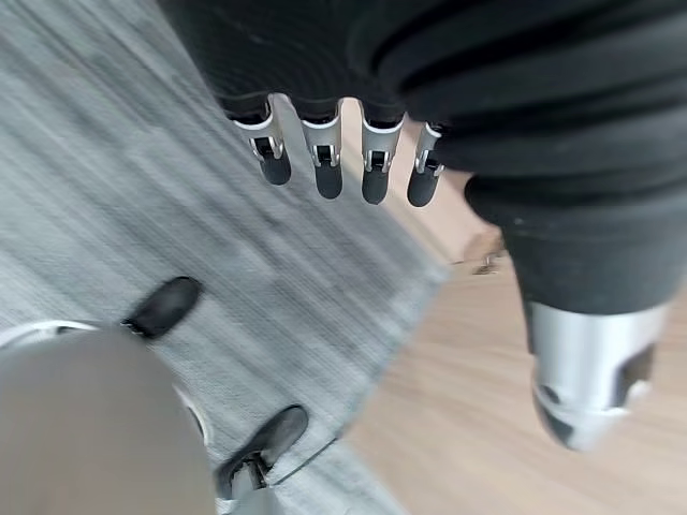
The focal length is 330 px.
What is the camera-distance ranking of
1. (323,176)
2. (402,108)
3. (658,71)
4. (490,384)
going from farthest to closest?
(490,384) → (323,176) → (402,108) → (658,71)

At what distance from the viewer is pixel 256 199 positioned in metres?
0.621

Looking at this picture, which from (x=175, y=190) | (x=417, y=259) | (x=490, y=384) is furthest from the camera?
(x=417, y=259)

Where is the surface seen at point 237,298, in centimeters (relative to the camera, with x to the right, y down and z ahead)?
(-20.4, 4.2, 59.9)

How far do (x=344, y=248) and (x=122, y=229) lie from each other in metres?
0.377

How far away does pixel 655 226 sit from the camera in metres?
0.047

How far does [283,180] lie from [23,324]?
0.558 metres

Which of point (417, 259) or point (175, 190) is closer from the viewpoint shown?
point (175, 190)

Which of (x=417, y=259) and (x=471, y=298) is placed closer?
(x=471, y=298)

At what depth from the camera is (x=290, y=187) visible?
0.646 meters

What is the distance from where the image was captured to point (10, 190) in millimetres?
492

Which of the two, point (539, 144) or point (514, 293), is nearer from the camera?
point (539, 144)

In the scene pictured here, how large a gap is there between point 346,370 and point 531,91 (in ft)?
2.145

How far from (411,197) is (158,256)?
51.7 centimetres

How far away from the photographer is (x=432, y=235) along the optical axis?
0.698 meters

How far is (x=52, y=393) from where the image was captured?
181mm

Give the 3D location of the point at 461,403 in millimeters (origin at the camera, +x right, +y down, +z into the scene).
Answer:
(162, 192, 504)

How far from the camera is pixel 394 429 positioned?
0.601 metres

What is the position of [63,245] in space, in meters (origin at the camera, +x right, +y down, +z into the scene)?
(-0.439, -0.045, 0.513)

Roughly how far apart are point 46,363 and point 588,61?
271mm

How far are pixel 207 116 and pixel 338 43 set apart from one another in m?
0.639

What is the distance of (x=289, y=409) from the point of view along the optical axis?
2.021ft

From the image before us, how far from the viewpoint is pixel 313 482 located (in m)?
0.626
